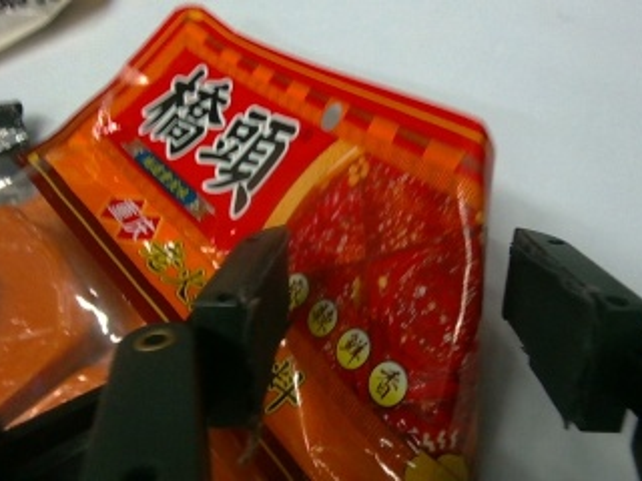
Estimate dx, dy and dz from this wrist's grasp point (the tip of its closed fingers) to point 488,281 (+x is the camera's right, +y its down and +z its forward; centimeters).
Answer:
(2.9, 0.5, 0.6)

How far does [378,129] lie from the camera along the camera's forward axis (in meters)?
0.109

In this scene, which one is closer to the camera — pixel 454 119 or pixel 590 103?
pixel 454 119

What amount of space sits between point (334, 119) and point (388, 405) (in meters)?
0.076

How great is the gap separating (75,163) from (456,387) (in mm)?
139

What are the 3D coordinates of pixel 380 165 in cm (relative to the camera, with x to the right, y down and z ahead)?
(1.5, -1.8, 10.5)

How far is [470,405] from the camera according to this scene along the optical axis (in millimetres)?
84

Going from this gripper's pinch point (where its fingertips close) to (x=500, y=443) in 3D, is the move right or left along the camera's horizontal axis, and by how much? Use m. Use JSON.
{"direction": "right", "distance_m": 0.024}

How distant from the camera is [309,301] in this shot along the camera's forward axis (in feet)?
0.313

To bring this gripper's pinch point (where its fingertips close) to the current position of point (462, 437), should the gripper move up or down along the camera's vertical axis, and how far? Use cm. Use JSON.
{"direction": "down", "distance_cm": 3.2}

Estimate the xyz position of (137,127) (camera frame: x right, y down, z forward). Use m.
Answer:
(-0.064, -0.040, 0.158)

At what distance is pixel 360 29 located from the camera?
0.610 ft

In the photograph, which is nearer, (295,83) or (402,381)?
(402,381)

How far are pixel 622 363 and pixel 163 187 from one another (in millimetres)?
128

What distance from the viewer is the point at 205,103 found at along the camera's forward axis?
15.2 centimetres

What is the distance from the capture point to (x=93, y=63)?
20.3cm

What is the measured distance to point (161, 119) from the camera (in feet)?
0.514

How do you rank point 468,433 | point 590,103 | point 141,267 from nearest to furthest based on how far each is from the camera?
point 468,433
point 141,267
point 590,103

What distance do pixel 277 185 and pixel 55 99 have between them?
0.425 ft

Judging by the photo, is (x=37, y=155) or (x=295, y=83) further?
(x=37, y=155)

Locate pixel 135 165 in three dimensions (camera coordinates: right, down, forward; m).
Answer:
(-0.060, -0.025, 0.148)

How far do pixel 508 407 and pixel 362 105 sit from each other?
3.32 inches

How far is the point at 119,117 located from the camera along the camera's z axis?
0.162m

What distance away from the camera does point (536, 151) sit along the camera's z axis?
0.448 feet

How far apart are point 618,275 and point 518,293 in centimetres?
4.5

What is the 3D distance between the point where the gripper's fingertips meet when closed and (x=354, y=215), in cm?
1.7

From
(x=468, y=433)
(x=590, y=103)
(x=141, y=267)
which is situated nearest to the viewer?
(x=468, y=433)
